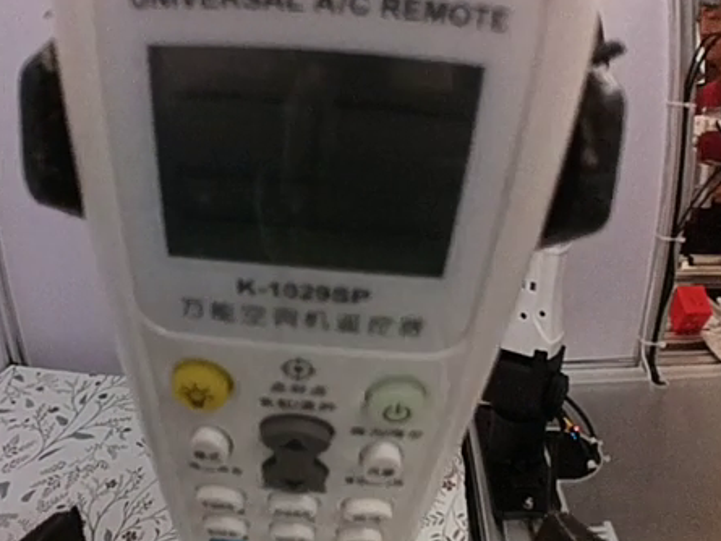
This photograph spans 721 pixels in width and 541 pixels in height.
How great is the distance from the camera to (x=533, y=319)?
19.45 inches

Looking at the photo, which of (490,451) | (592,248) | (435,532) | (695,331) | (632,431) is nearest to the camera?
(435,532)

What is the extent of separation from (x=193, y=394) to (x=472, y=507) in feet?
1.781

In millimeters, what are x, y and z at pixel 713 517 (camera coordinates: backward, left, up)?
(-453, -368, -250)

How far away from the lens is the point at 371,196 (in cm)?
5.1

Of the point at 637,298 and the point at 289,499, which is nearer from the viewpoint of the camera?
the point at 289,499

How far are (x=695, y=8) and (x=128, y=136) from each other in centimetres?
79.1

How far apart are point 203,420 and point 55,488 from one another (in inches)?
23.02

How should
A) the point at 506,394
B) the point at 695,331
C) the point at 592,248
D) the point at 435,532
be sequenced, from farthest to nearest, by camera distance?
the point at 695,331 → the point at 592,248 → the point at 506,394 → the point at 435,532

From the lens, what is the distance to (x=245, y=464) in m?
0.076

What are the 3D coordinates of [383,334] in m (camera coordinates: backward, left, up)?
(-0.061, -0.003, -0.007)

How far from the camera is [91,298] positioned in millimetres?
782

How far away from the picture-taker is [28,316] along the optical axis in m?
0.806

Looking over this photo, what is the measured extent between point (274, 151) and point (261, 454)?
0.150 ft

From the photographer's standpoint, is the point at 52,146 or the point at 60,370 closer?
the point at 52,146

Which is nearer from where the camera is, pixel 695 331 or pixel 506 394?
pixel 506 394

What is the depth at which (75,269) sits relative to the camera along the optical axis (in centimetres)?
77.1

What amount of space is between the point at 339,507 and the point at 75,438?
65.5 cm

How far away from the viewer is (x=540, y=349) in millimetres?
495

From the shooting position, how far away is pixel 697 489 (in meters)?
0.497

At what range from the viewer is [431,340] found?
62 millimetres

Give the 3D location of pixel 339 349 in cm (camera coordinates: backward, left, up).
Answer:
(-6.3, 0.2, -0.9)
